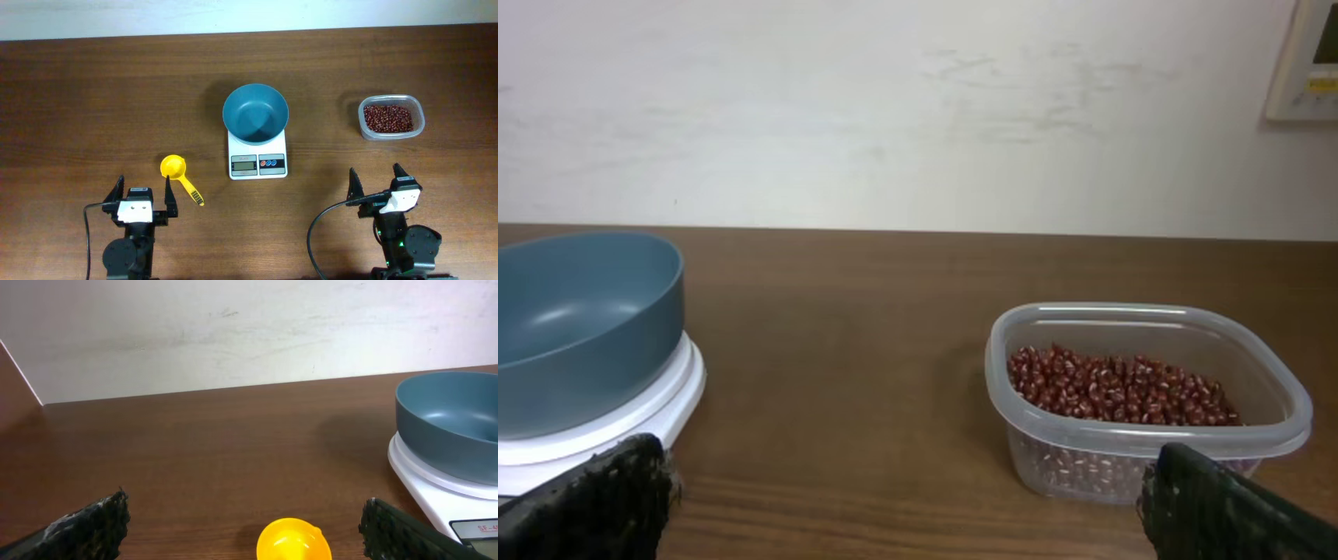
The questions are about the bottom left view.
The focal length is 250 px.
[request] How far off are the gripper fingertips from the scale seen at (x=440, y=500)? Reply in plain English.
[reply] From the fingertips, the distance to the scale seen at (x=440, y=500) comes to 26.3 cm.
